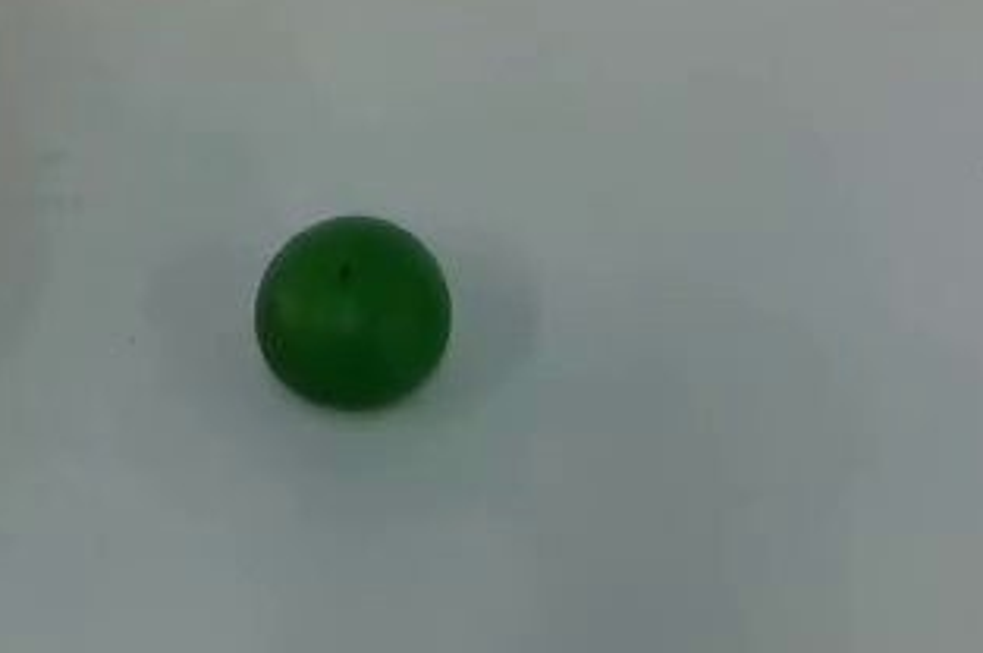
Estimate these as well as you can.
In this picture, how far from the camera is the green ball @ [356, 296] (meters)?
Approximately 0.420 meters.
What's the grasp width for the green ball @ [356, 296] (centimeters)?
Approximately 4.4 centimeters.
